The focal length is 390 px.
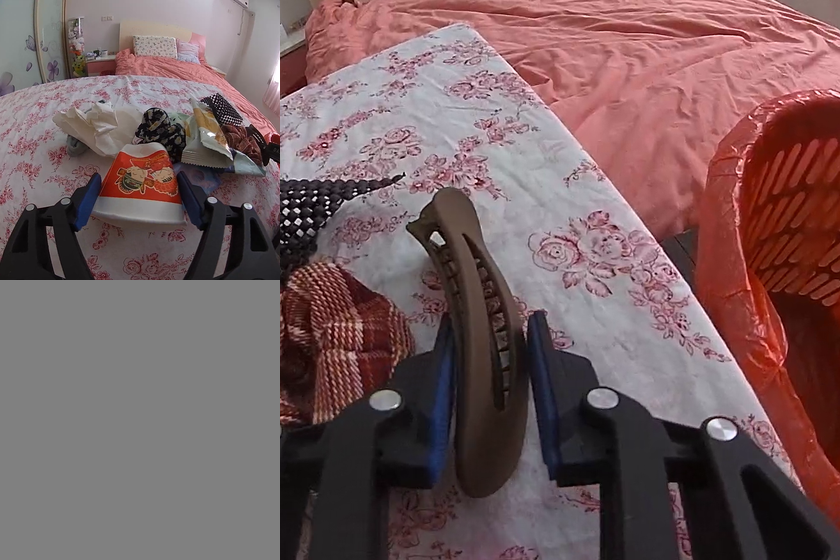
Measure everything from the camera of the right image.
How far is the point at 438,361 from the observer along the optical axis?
0.094 m

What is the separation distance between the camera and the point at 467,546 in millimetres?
94

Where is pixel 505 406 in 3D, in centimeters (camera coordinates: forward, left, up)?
(10.5, 1.4, -3.5)

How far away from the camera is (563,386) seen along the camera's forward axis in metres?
0.088

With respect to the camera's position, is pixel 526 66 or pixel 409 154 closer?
pixel 409 154

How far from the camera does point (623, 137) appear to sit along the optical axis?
1.779 feet

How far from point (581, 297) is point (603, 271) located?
0.53 inches

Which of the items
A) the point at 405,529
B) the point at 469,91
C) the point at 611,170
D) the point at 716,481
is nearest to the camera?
the point at 716,481

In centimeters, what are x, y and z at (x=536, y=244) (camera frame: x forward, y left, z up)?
(15.3, 0.9, 1.4)

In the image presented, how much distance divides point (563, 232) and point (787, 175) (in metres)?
0.193

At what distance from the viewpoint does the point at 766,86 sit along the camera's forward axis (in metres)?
0.577

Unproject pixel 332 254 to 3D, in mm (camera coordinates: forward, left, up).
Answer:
(160, 105, 10)

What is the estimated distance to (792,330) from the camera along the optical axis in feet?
1.180

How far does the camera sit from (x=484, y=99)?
21.2 cm

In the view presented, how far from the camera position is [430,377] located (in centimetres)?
8.8

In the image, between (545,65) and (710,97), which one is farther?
(545,65)

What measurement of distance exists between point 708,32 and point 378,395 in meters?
0.989

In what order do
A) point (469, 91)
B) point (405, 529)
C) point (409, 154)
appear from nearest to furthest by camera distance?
point (405, 529)
point (409, 154)
point (469, 91)

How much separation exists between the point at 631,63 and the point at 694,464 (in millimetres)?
769

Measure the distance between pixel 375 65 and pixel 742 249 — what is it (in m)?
0.294

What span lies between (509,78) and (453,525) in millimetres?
236

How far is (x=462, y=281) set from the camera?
10.9cm

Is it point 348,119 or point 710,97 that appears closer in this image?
point 348,119
